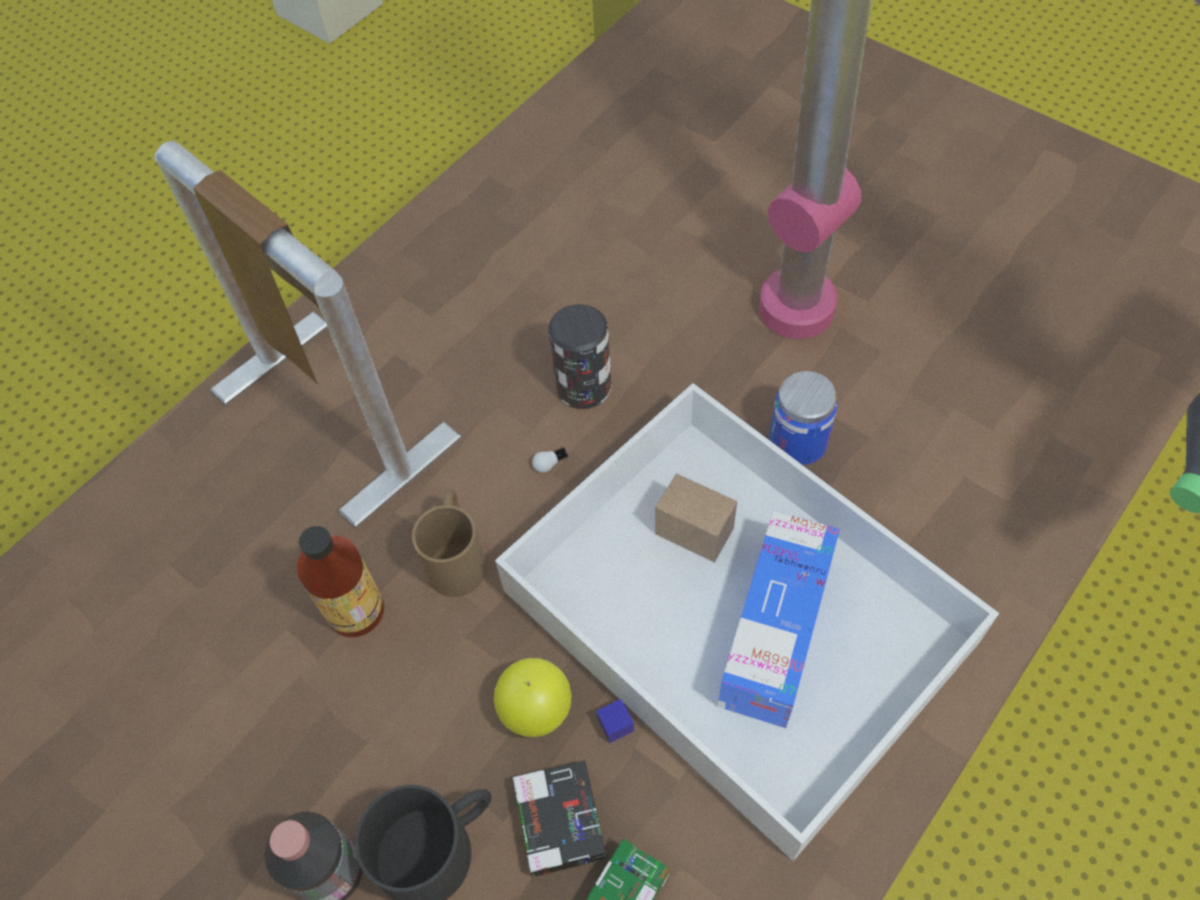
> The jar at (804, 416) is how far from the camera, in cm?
About 117.4cm from the camera.
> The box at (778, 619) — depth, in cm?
It's 108.4cm away.
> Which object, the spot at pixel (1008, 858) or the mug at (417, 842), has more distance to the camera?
The spot at pixel (1008, 858) is the more distant one.
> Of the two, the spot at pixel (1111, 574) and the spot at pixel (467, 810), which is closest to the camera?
The spot at pixel (467, 810) is nearer the lens.
